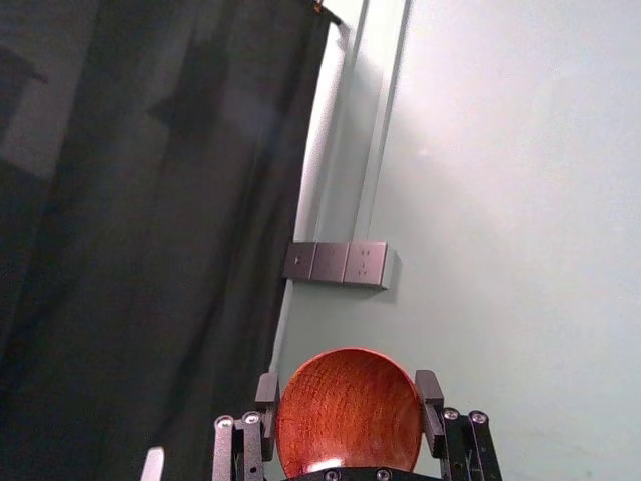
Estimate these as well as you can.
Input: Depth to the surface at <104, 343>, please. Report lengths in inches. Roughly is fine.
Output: about 29 inches
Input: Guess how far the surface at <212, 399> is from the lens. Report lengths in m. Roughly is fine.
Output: about 0.84 meters
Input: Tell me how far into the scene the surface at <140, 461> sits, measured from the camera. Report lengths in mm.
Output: about 764 millimeters
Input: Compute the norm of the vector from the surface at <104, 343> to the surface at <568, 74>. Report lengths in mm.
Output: about 984 millimeters
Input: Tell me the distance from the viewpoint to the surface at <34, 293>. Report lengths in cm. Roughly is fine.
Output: about 67 centimeters
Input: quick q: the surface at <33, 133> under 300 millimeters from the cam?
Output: no
